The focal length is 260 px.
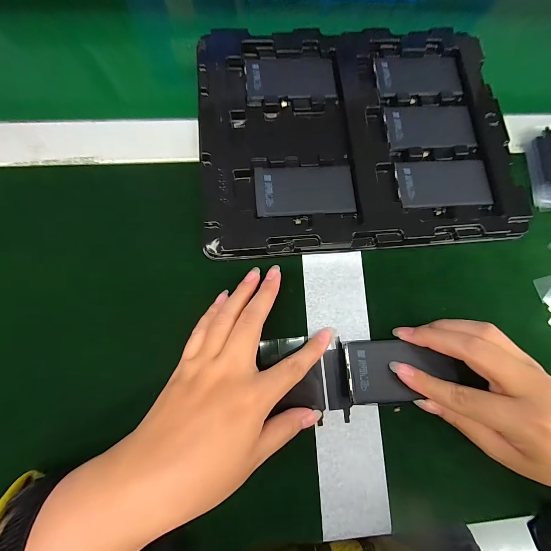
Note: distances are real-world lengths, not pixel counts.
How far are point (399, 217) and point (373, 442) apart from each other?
179 mm

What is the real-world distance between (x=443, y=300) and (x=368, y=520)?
0.18m

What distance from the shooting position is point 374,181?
22.3 centimetres

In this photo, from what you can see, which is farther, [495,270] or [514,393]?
[495,270]

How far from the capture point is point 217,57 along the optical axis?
0.23 meters

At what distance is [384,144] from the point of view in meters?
0.23

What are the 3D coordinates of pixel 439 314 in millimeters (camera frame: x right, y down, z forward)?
(138, 33, 220)

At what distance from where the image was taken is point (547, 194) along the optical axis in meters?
0.23

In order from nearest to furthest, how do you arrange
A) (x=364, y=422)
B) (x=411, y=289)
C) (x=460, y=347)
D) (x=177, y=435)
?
(x=177, y=435) < (x=460, y=347) < (x=364, y=422) < (x=411, y=289)

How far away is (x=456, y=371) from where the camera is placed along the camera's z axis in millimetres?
198

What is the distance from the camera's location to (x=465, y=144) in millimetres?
234

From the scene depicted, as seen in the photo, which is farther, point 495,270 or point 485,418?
point 495,270

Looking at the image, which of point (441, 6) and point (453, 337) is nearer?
point (453, 337)

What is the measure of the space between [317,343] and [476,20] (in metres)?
0.53

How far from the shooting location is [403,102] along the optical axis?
24.3 cm

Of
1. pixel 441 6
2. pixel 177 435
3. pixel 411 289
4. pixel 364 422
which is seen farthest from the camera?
pixel 441 6

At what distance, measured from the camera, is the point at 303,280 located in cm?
21.7

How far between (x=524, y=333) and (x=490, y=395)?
0.303ft

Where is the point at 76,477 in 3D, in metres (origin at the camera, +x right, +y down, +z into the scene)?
(-0.113, 0.114, 0.147)

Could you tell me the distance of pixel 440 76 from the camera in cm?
25.0

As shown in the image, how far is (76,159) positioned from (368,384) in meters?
0.30

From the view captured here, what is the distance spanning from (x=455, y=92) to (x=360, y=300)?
219mm

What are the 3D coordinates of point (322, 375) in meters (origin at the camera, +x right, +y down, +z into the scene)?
(0.037, 0.079, 0.205)
